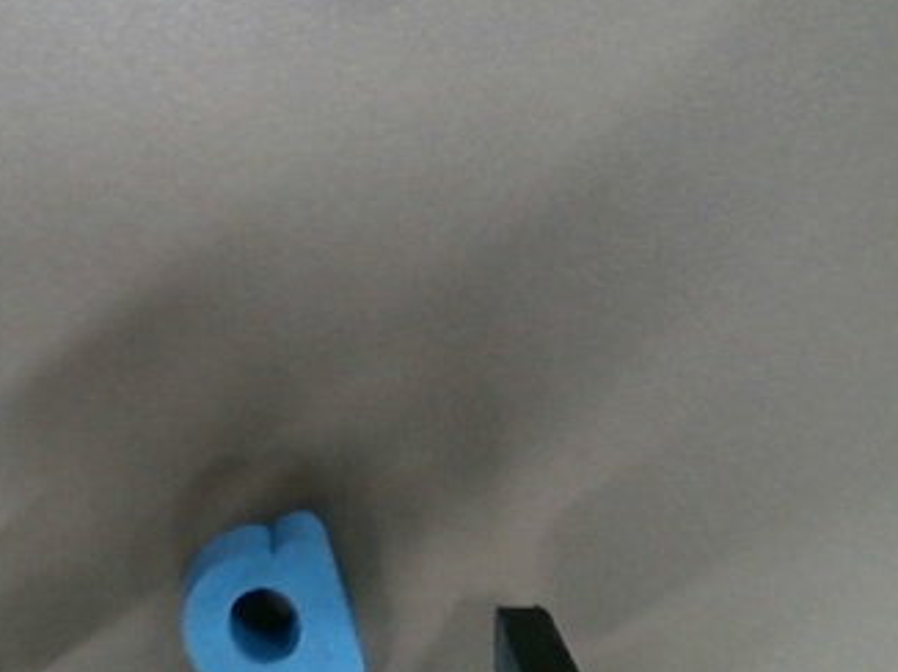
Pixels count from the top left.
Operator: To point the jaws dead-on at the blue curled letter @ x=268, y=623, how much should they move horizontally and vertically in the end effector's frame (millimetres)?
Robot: 7 mm right and 5 mm up to line up with the blue curled letter @ x=268, y=623.
